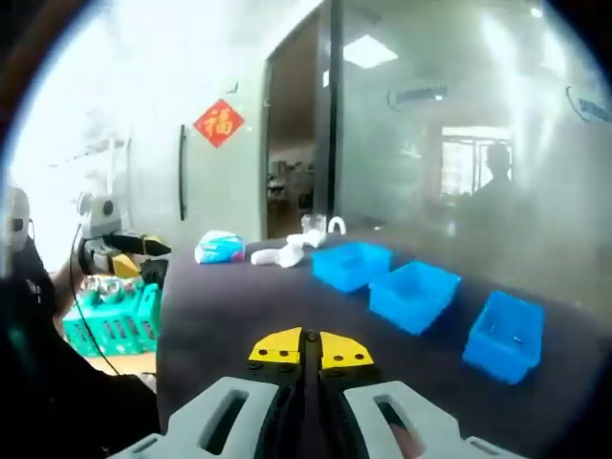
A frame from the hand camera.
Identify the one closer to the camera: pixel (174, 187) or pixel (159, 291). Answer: pixel (159, 291)
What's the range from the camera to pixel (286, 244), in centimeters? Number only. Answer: 68.4
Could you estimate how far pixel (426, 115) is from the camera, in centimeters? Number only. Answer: 47.8
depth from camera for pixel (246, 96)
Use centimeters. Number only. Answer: 135.0
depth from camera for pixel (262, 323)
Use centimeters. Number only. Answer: 29.1
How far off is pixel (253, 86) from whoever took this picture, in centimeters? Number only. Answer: 134.4
